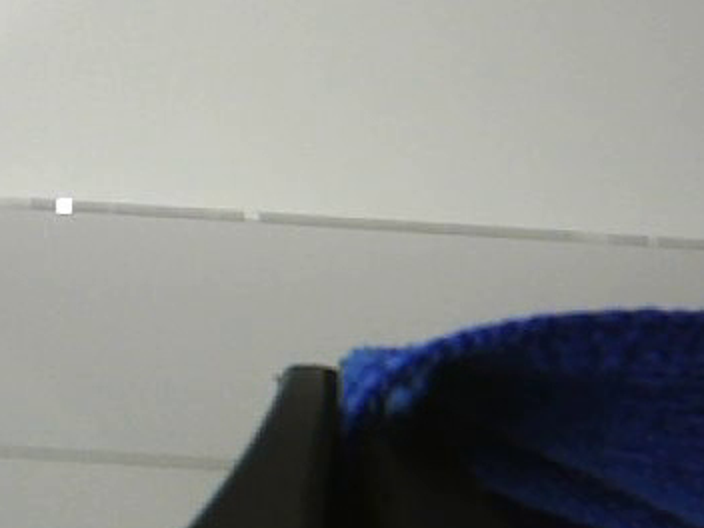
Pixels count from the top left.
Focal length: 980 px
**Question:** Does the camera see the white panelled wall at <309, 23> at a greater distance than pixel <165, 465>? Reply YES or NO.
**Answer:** YES

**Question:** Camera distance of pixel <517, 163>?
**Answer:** Estimated at 1.057 meters.

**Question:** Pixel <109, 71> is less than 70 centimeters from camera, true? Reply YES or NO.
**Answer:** NO

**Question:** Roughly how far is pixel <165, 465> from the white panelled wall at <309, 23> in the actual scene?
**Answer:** Straight line: 0.498 meters.

